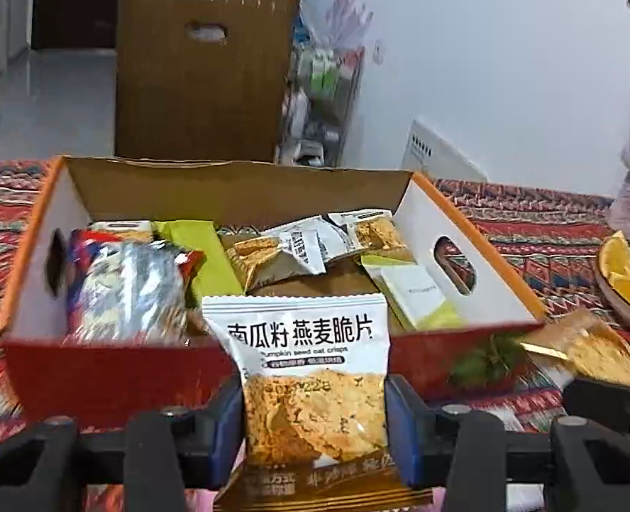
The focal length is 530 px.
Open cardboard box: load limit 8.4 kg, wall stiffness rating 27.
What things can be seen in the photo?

Snack packets, an open cardboard box, a patterned cloth, gripper fingers, orange pieces

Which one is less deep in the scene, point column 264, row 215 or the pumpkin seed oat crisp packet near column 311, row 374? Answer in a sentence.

In this photo, of point column 264, row 215 and the pumpkin seed oat crisp packet near column 311, row 374, the one closer to the camera is the pumpkin seed oat crisp packet near column 311, row 374.

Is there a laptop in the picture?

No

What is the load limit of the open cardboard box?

8.4 kg

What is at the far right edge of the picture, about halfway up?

It is a bowl holding orange-yellow pieces that look like cut fruit.

